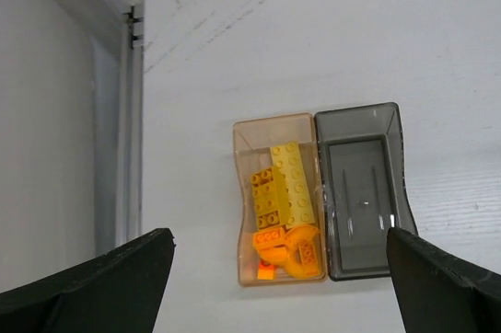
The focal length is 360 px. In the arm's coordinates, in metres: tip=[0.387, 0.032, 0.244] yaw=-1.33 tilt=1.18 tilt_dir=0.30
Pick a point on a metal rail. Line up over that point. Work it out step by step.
Metal rail: at (133, 155)
Spot straight below the gripper: (318, 273)
Error right in the picture ~ -0.234 m
Error up in the picture ~ 0.154 m
Picture right, in the arm's axes = (cos(yaw), sin(yaw)) = (cos(-1.33), sin(-1.33)) = (0.238, -0.971)
Picture up, in the arm's axes = (-sin(yaw), cos(yaw)) = (0.971, 0.238)
Move = error right * picture right + error up * picture up = -0.234 * (0.238, -0.971) + 0.154 * (0.971, 0.238) = (0.094, 0.264) m
New position = tip + move = (0.387, 0.032) + (0.094, 0.264) = (0.481, 0.296) m
Length of the move = sqrt(0.094**2 + 0.264**2) = 0.280 m
Lined up already (within 0.02 m)? 0.280 >= 0.02, so no
